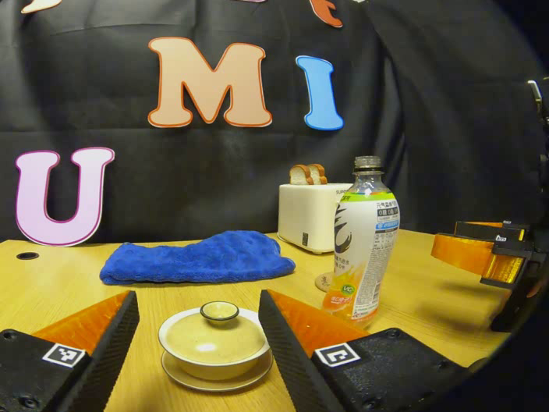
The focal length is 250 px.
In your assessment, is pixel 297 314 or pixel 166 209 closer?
pixel 297 314

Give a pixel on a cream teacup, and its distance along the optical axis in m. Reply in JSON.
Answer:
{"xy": [214, 352], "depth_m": 0.139}

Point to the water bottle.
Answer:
(364, 242)

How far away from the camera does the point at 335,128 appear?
2.826 ft

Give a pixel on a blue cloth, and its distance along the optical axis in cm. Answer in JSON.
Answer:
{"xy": [200, 258], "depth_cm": 42.2}

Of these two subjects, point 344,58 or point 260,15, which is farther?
point 344,58

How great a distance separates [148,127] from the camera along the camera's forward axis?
0.589 metres

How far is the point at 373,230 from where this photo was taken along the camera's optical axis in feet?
0.699

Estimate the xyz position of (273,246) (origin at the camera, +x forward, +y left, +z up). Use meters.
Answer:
(0.522, 0.000, -0.095)

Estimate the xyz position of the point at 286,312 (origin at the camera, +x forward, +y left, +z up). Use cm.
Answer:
(12.3, -1.0, -6.4)

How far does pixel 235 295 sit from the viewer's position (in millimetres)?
366

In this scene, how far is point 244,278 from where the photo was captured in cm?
41.7

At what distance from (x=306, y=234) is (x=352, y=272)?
0.406 metres

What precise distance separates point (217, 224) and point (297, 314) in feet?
2.102

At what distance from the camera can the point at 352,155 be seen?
2.996ft

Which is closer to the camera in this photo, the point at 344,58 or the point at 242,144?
the point at 242,144

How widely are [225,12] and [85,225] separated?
3.024 feet

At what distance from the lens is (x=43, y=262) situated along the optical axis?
13.79 inches

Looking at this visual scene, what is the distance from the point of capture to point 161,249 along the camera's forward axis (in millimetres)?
445

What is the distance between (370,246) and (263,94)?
0.685m
